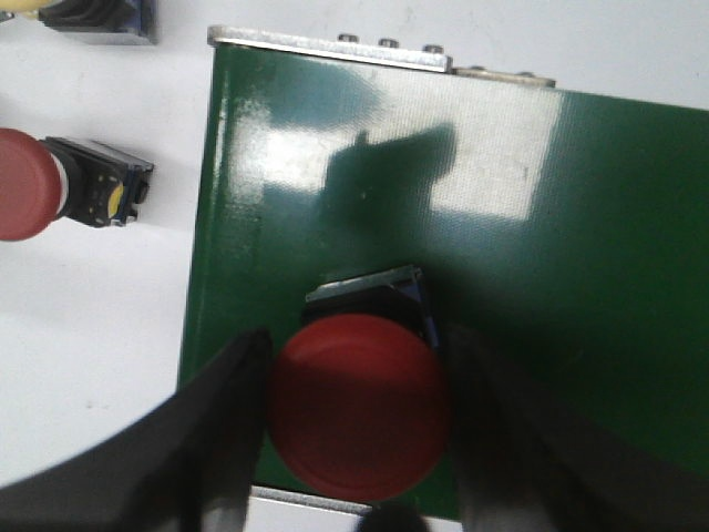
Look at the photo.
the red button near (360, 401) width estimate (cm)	3.8
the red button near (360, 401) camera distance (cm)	11.3
